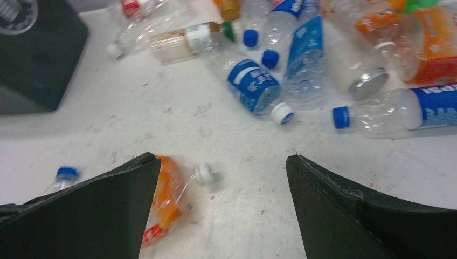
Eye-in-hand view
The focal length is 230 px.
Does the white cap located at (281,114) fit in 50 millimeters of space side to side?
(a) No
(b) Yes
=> b
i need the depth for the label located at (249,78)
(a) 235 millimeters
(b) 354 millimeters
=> b
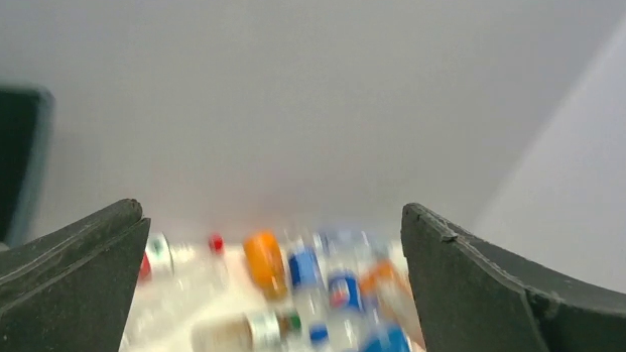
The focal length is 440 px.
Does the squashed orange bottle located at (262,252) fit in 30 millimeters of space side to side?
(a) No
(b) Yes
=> a
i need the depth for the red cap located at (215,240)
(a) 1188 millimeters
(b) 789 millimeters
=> b
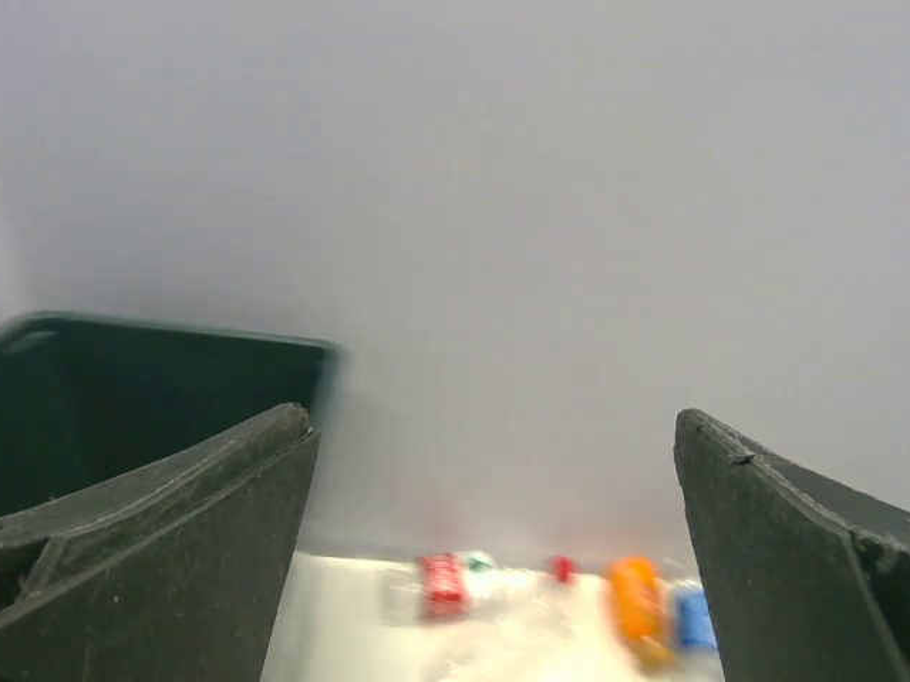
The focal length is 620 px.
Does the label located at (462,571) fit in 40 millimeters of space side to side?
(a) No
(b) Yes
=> a
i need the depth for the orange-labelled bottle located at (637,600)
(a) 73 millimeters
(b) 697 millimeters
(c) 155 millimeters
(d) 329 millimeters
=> b
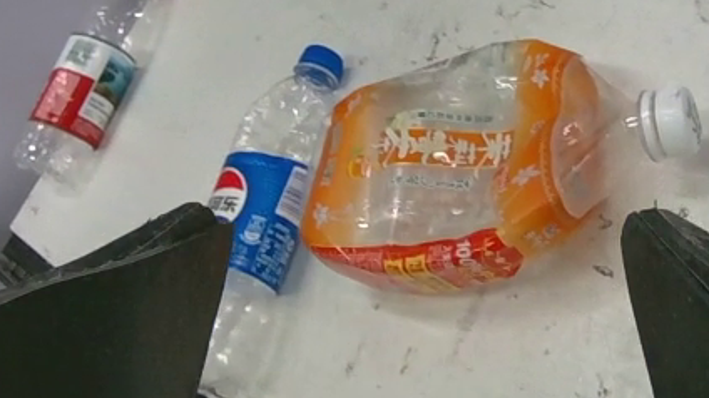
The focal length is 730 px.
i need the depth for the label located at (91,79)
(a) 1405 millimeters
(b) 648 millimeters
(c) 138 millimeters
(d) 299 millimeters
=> b
